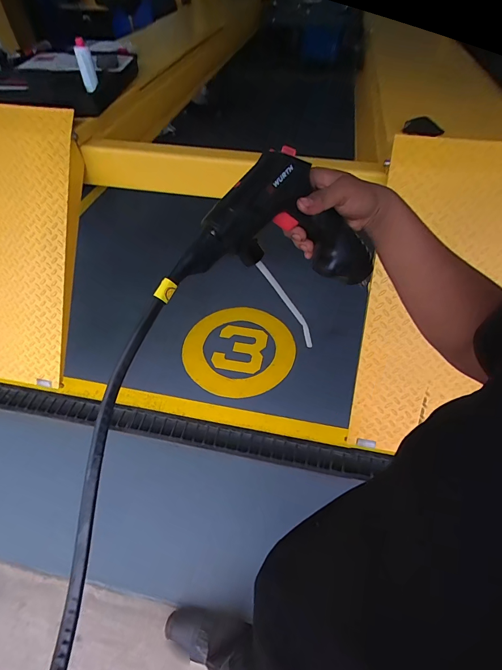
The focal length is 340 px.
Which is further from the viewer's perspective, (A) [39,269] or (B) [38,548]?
(B) [38,548]

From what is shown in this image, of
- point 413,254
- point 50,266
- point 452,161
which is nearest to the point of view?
point 413,254

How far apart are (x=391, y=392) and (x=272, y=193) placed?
868 mm

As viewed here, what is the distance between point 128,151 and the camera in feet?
3.670

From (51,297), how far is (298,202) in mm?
1100

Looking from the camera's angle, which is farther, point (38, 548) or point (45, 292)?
point (38, 548)

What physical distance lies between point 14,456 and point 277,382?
4.440 ft

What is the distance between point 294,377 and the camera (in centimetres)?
178.4

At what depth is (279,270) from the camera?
4.530 feet

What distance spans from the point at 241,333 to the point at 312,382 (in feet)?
1.540

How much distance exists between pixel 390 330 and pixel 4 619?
155.2cm

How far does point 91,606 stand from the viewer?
110.2 centimetres

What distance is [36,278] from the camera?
118.0 centimetres

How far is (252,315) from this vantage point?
6.217 ft

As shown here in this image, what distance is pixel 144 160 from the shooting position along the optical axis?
1.135 meters

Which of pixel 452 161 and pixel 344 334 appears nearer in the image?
pixel 452 161

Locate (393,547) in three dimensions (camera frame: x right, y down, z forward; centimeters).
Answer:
(25.5, 37.9, 60.5)

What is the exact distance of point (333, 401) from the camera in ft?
5.875

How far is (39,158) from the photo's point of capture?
1095mm

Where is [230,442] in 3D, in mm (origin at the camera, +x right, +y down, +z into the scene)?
(-92, 477, 1502)

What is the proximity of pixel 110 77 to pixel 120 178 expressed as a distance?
18.97 inches

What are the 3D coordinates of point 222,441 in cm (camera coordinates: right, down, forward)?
(-12.5, 47.5, 150.5)

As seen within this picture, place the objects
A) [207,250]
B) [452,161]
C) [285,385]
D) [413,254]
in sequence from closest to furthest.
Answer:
[207,250]
[413,254]
[452,161]
[285,385]
